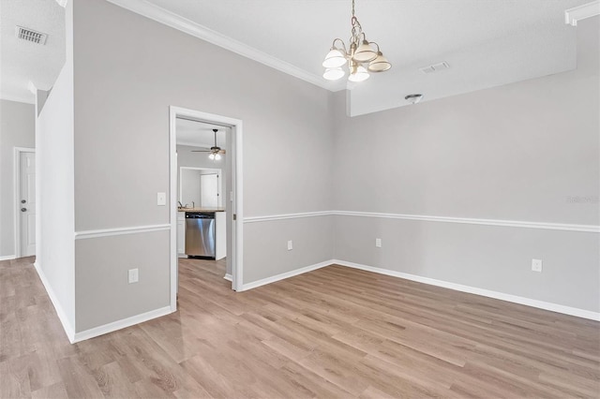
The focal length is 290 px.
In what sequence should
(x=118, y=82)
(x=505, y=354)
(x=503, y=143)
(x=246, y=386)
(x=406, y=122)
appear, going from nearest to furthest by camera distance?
(x=246, y=386) → (x=505, y=354) → (x=118, y=82) → (x=503, y=143) → (x=406, y=122)

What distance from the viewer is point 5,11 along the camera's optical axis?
289 centimetres

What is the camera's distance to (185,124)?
22.4 feet

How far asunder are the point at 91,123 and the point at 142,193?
0.73m

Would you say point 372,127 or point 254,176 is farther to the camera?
point 372,127

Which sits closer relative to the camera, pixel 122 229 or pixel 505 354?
pixel 505 354

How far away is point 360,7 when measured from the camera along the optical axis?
2848 mm

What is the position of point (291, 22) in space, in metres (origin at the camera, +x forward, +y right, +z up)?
(3.09, -0.09, 1.87)

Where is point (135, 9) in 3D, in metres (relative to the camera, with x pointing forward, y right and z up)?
(2.77, -1.55, 1.79)

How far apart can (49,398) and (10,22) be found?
145 inches

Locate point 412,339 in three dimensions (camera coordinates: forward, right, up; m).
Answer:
(2.50, 0.96, -1.20)

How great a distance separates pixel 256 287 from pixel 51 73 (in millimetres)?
4386

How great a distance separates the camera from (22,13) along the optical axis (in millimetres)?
2934

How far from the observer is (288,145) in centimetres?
431

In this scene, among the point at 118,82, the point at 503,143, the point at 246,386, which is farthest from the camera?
the point at 503,143

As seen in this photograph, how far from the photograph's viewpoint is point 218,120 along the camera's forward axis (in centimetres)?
344

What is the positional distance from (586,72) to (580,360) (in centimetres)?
267

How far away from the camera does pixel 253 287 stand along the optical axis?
3.83 meters

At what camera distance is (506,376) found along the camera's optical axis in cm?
201

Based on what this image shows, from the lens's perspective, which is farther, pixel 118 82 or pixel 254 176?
pixel 254 176

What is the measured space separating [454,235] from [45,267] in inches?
215

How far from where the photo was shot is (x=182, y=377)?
198 centimetres

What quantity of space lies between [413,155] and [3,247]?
722 cm
